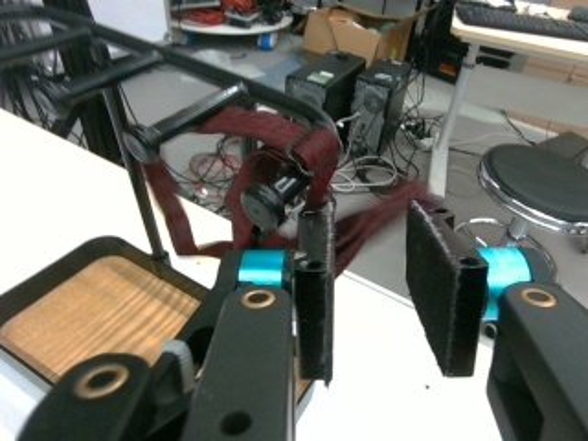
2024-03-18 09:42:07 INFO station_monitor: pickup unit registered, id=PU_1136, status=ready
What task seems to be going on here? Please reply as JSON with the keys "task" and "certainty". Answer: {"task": "handling a dark red strap draped on a black rack", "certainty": "moderate"}
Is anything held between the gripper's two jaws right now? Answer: No, the jaws are apart and nothing appears to be gripped between them.
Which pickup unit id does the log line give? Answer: PU_1136
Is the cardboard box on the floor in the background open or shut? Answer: The cardboard box looks open at the top.
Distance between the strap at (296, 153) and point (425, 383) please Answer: 0.220 m
